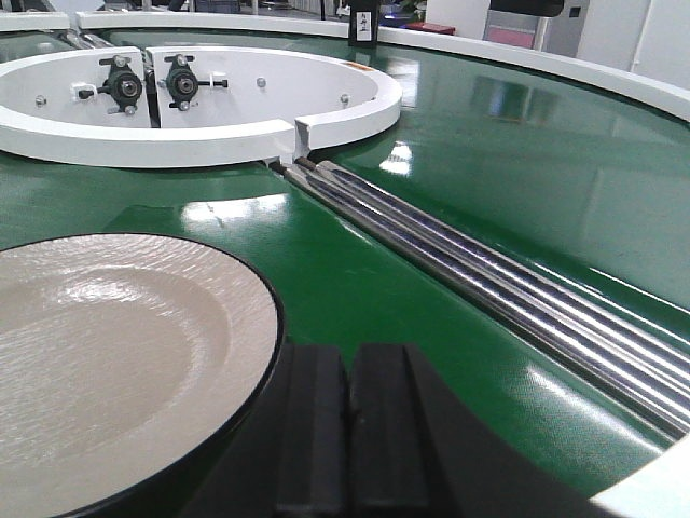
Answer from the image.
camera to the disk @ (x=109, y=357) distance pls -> roughly 29.3 centimetres
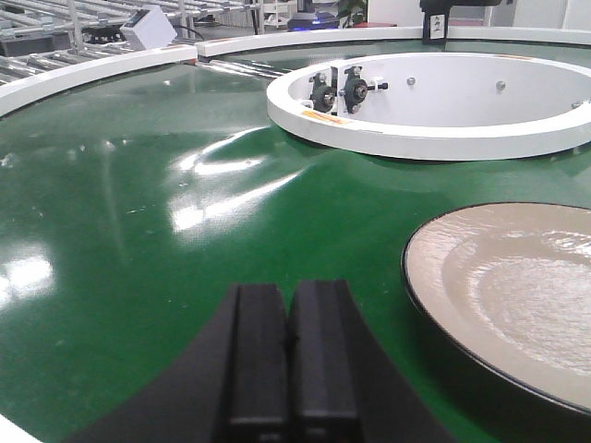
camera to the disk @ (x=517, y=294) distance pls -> roughly 32.1 centimetres
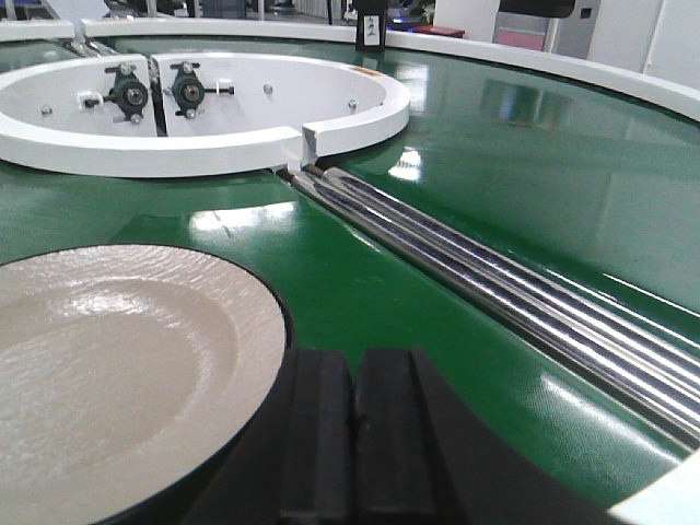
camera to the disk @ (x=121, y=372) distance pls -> roughly 29.3 centimetres
